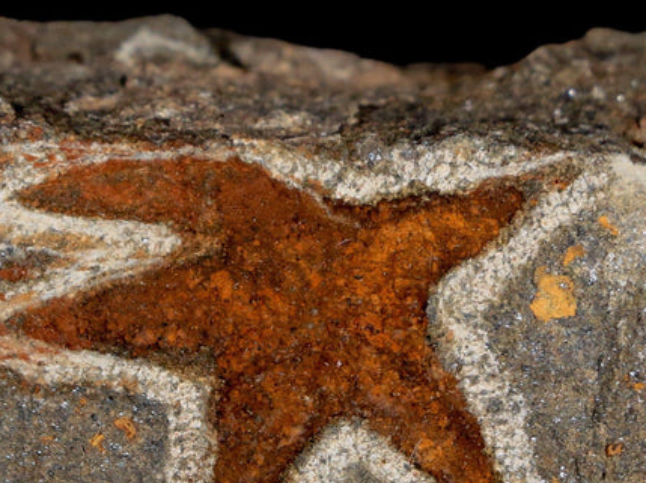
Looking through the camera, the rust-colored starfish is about 5.5 centimeters away.
